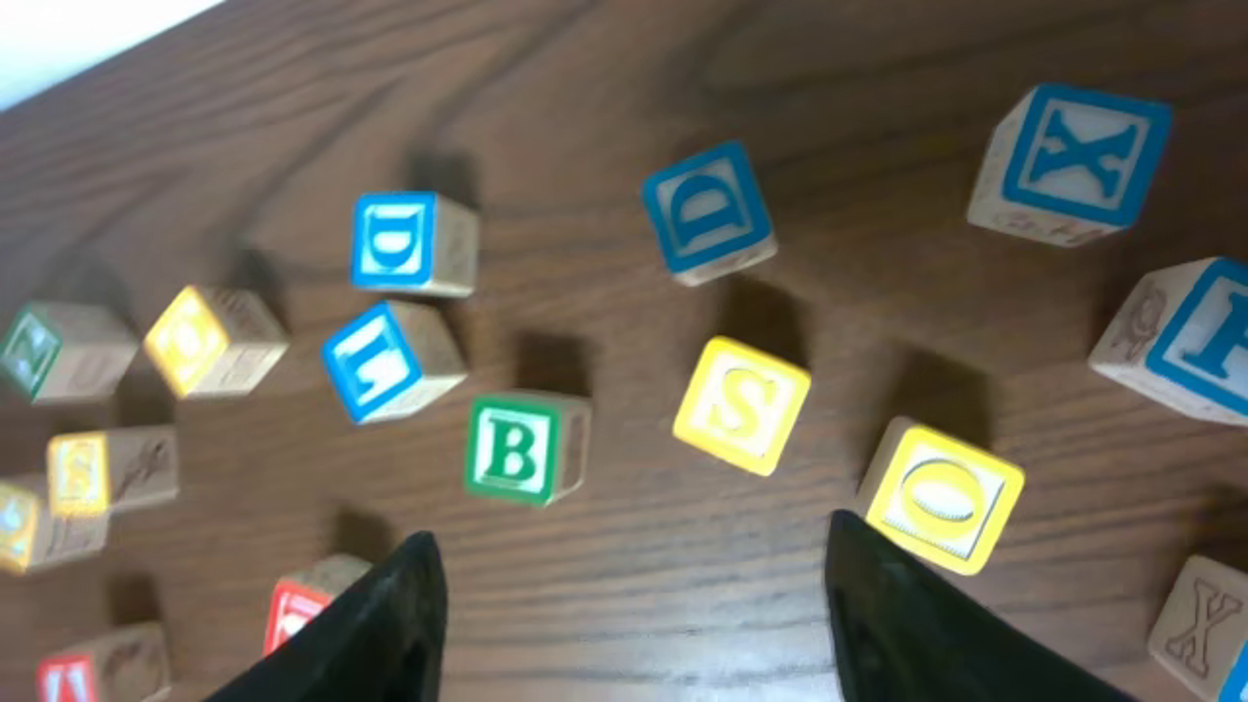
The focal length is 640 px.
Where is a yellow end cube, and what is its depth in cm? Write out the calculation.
Pixel: (80, 488)
Endpoints: (76, 433), (81, 514)
Size in the image = sqrt((81 - 76)^2 + (514 - 433)^2) = 81 px
True size: about 3.2 cm
Depth = focal length * true size / size in the image = 640 * 3.2 / 81 = 25.3 cm
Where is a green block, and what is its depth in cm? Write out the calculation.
Pixel: (527, 426)
Endpoints: (521, 502), (533, 393)
Size in the image = sqrt((533 - 521)^2 + (502 - 393)^2) = 110 px
True size: about 3.3 cm
Depth = focal length * true size / size in the image = 640 * 3.3 / 110 = 19.2 cm
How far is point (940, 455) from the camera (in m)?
0.160
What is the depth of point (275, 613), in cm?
21.7
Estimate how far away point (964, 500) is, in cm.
15.8
